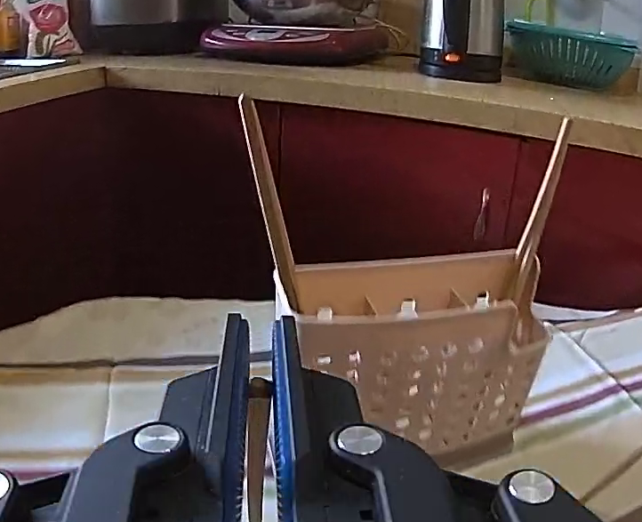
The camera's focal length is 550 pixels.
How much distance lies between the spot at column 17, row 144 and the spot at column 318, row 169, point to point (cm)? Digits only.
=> 48.0
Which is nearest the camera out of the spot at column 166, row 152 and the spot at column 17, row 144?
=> spot at column 17, row 144
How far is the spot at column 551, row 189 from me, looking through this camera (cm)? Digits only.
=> 36.9
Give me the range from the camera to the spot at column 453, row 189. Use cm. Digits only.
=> 76.6
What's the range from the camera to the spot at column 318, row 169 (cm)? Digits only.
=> 83.4
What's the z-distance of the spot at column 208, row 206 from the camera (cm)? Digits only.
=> 94.3
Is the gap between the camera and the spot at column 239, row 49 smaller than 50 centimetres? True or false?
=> False.
